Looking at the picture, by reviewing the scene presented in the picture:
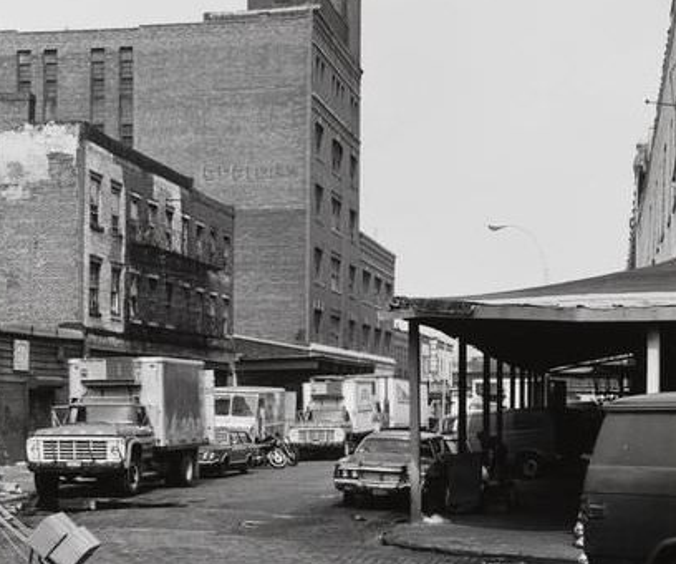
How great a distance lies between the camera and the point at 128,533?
2004 cm

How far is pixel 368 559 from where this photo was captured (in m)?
17.2

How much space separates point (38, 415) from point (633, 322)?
2899 centimetres

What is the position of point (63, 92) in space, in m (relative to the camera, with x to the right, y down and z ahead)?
(-15.56, -10.77, 75.56)

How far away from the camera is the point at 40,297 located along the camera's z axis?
157 ft

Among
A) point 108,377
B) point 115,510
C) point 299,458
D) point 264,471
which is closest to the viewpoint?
point 115,510

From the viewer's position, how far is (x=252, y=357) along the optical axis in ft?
222

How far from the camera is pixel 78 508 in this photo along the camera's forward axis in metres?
25.0

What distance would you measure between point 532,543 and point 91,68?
61.3 meters

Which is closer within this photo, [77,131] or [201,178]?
[77,131]

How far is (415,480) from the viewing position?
21.3 meters

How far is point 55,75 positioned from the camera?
75.9 meters

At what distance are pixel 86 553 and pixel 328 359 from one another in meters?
57.6

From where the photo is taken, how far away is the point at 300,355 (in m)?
68.6

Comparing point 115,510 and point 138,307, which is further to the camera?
point 138,307

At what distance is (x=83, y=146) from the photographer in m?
48.4

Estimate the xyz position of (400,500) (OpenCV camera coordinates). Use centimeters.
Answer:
(122, 427, 2613)

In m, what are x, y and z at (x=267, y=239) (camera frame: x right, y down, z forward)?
(-3.84, -2.30, 72.66)

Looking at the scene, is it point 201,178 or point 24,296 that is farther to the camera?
point 201,178

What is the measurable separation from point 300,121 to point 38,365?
32468 mm

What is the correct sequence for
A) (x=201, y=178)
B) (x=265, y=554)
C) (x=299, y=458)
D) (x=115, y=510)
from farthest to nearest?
(x=201, y=178), (x=299, y=458), (x=115, y=510), (x=265, y=554)

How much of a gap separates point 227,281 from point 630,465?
176ft

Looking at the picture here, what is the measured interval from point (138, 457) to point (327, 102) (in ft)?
169
